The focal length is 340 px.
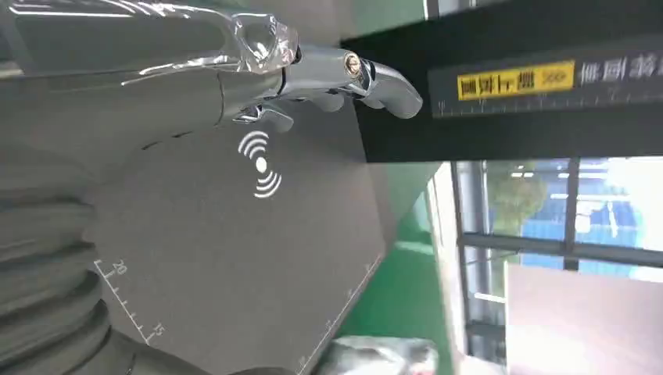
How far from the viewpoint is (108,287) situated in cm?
16.1

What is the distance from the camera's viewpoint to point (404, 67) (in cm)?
31.8
